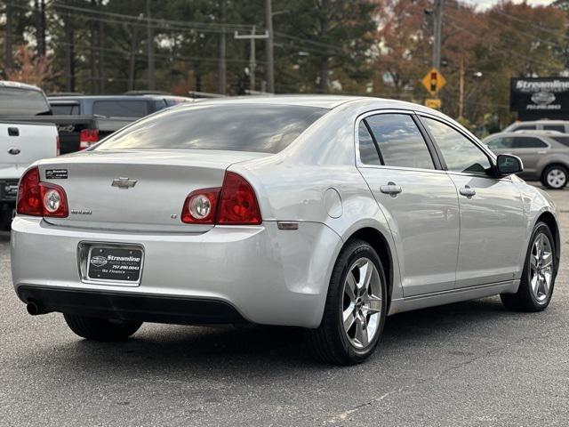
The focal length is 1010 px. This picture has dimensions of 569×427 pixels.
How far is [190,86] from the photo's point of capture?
7894 cm

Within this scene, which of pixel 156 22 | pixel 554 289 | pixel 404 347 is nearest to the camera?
pixel 404 347

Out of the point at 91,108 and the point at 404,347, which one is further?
the point at 91,108

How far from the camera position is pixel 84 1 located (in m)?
73.7

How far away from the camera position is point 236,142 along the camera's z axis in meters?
5.93

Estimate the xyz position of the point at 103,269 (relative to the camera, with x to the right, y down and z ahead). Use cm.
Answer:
(-97, 30, 541)

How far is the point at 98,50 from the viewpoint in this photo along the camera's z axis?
79312 millimetres

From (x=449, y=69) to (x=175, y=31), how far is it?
21.0 meters

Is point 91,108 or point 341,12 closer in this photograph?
point 91,108

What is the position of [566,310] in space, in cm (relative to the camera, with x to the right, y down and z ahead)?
(227, 77, 809)

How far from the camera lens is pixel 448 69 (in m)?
77.4

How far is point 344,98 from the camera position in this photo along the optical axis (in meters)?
6.59

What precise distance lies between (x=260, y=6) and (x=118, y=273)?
69.5m

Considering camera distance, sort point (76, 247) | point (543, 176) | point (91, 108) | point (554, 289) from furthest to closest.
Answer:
point (543, 176) → point (91, 108) → point (554, 289) → point (76, 247)

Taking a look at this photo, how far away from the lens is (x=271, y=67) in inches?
1750

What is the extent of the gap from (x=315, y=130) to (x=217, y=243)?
44.1 inches

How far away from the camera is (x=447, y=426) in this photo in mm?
4617

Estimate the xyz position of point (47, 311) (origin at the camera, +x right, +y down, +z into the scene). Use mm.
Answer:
(-1343, 557, 5715)

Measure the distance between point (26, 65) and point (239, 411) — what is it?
59928 millimetres

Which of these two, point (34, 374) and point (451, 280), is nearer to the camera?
point (34, 374)

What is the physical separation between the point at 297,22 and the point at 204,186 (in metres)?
68.8

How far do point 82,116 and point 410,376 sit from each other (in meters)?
10.1

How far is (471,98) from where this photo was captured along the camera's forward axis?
76.2 meters
